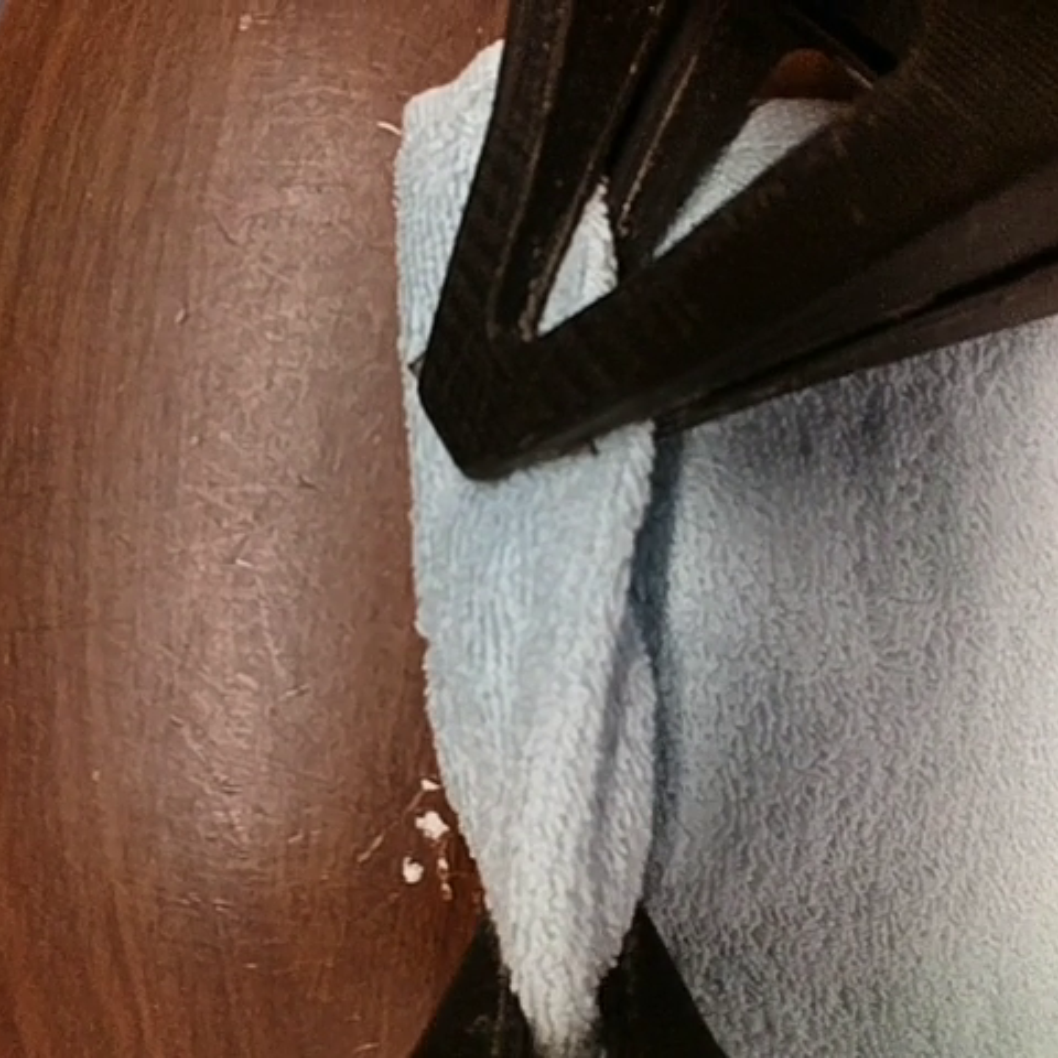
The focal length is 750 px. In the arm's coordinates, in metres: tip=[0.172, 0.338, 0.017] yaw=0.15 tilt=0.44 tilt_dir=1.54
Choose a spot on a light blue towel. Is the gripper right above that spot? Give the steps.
Light blue towel: at (858, 673)
Going straight down, the gripper lands at: (565, 924)
Error right in the picture ≈ 0.042 m
Error up in the picture ≈ 0.034 m
Picture right, in the arm's axes = (cos(yaw), sin(yaw)) = (cos(0.15), sin(0.15)) = (0.989, 0.149)
Picture up, in the arm's axes = (-sin(yaw), cos(yaw)) = (-0.149, 0.989)
Move = error right × picture right + error up × picture up = 0.042 × (0.989, 0.149) + 0.034 × (-0.149, 0.989) = (0.036, 0.040) m
New position = tip + move = (0.172, 0.338) + (0.036, 0.040) = (0.208, 0.378) m
Length of the move = √(0.036² + 0.040²) = 0.054 m
Lined up (within 0.02 m)? 0.054 ≥ 0.02, so no
